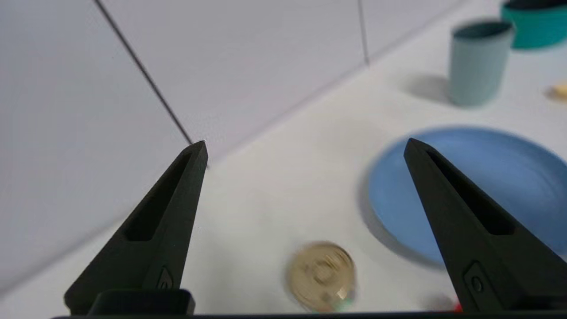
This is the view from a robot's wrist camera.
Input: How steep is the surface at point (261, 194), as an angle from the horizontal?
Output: 0°
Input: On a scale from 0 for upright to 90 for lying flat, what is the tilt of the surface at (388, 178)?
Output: 57°
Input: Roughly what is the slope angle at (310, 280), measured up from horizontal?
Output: 2°
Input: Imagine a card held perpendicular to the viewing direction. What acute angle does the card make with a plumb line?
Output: 39°
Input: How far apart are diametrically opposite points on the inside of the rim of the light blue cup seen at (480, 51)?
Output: 68 mm
